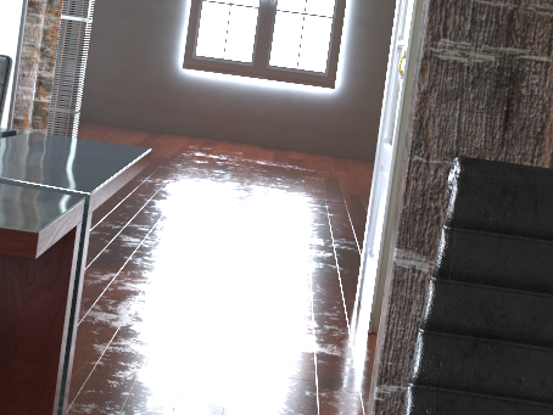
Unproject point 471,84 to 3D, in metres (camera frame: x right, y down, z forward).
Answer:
(0.25, -0.15, 1.35)

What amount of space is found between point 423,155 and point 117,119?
1002cm

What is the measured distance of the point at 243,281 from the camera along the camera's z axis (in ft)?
16.4

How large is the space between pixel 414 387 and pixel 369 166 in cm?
959

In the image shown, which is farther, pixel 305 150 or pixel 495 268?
pixel 305 150

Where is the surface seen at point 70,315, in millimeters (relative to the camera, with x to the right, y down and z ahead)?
(-533, 277, 2832)

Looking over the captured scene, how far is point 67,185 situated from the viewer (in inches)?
112

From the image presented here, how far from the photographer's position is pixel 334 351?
13.4 feet

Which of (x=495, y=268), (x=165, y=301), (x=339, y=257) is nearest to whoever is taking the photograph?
(x=495, y=268)

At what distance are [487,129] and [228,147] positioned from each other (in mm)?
9186

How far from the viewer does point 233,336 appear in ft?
13.4

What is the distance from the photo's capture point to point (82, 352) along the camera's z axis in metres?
3.66

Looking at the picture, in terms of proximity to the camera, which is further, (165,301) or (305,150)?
(305,150)

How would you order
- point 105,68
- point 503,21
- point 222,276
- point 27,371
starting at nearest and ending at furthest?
point 503,21 < point 27,371 < point 222,276 < point 105,68

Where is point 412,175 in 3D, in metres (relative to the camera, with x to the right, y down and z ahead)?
(0.17, -0.04, 1.37)

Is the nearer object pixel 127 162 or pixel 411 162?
pixel 411 162

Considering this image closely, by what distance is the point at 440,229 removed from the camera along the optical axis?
1.38 m

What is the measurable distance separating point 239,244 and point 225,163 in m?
3.45

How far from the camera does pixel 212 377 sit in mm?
3592

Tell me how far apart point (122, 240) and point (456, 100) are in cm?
429

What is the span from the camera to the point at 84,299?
4.30 metres

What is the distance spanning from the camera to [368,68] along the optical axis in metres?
11.0

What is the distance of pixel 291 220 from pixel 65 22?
266 centimetres
